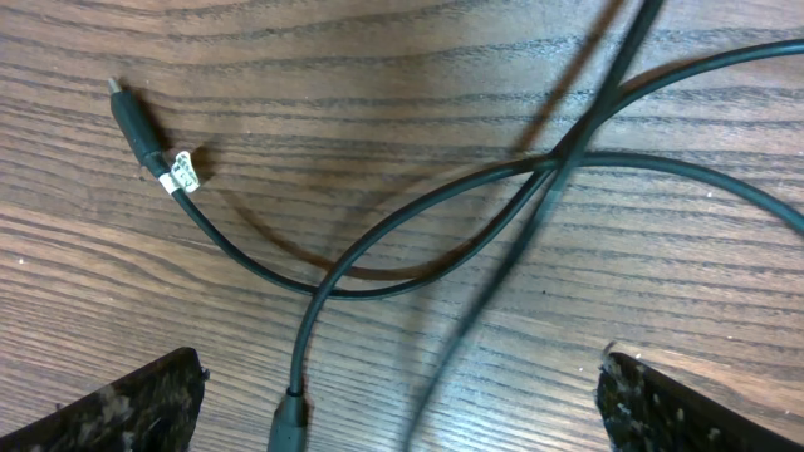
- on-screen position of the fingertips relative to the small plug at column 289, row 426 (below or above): above
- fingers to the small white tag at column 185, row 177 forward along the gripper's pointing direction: 50 mm
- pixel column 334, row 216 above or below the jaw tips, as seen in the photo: above
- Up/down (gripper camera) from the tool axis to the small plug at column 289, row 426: down
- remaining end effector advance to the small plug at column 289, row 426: 36 mm
